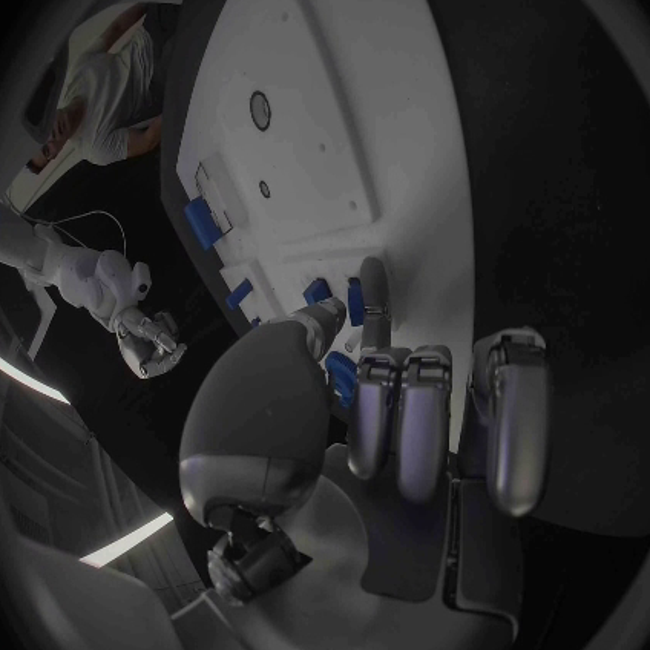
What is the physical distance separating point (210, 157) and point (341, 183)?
16.1 centimetres

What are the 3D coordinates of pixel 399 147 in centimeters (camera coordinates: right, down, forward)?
(3.3, -6.7, 8.1)

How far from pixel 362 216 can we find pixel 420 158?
1.57 inches

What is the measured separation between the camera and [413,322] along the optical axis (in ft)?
0.447

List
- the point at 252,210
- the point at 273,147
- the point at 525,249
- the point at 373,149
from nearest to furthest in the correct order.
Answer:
1. the point at 525,249
2. the point at 373,149
3. the point at 273,147
4. the point at 252,210

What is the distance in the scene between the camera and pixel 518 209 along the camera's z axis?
0.060 m

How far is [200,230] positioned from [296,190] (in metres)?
0.205

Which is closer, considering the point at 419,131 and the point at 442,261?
the point at 419,131

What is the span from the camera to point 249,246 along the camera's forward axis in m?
0.244

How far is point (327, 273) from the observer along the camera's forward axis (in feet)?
0.514

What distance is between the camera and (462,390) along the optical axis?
136 millimetres

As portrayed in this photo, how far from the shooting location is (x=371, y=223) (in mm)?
107

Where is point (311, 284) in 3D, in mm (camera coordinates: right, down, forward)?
(-11, -27, 169)

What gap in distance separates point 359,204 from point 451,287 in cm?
6.3

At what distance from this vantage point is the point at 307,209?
13.2 cm

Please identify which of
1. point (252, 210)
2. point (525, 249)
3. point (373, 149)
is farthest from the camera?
point (252, 210)

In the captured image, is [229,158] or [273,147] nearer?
[273,147]

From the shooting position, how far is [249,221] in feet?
0.688

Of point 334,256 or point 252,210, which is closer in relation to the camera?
point 334,256

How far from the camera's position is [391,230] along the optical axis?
10.9 centimetres

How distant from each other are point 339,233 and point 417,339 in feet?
0.269

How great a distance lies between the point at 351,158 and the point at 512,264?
0.089 meters

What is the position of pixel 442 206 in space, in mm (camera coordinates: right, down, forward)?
(54, -45, 83)
